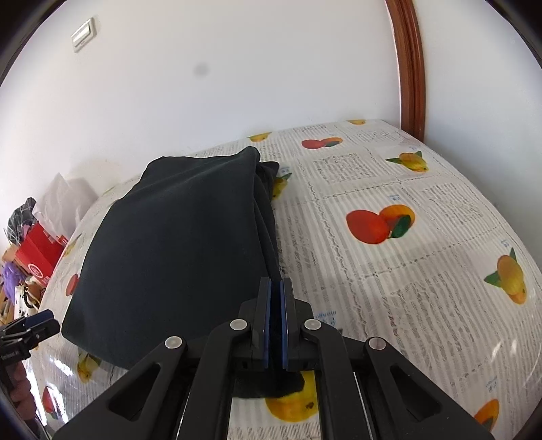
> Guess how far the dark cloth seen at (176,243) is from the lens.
6.3 inches
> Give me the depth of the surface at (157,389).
1.6 inches
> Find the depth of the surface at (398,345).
4.7 inches
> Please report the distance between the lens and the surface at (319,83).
15.8 inches
